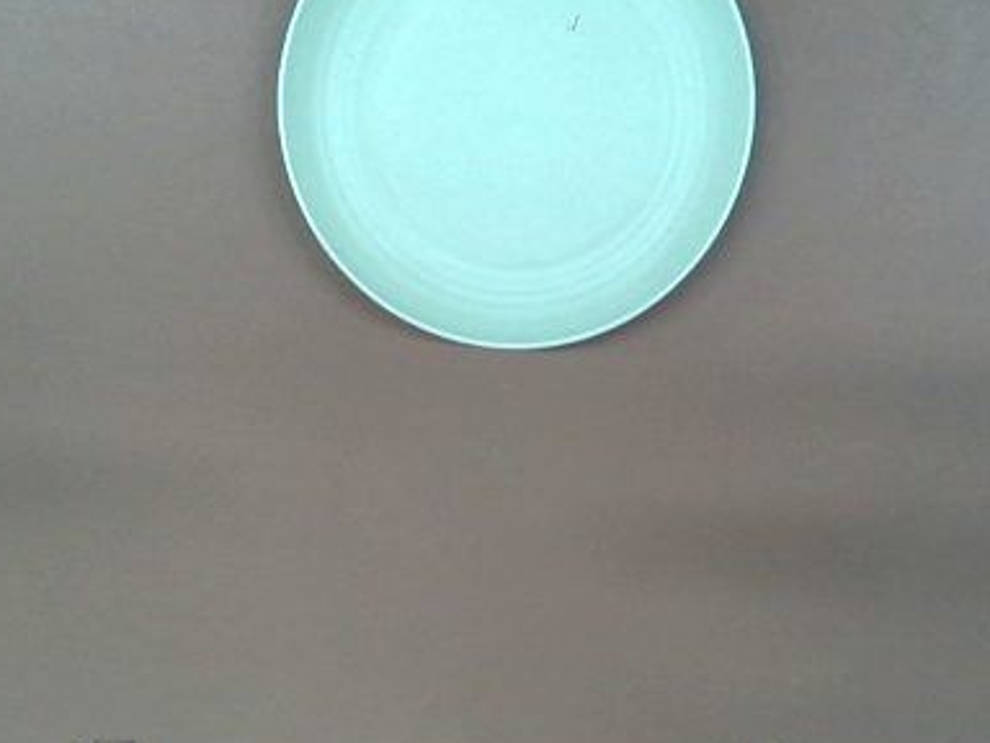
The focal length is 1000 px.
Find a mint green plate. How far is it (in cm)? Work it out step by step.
Location: (516, 70)
Edges: (279, 100), (754, 100)
Span in the image = 754 - 279 = 475 px
Real span ~ 22.5 cm
Depth = focal length * real span / span in the image = 1000 * 22.5 / 475 = 47.4 cm
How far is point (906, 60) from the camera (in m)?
0.482
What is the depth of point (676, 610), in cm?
55.8
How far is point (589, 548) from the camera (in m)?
0.550
